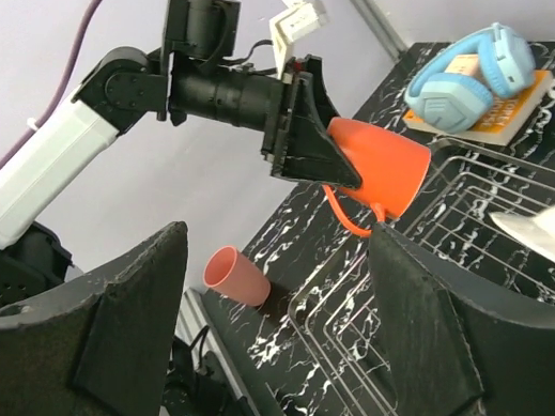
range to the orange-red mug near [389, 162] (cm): 40
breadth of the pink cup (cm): 7
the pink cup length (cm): 12
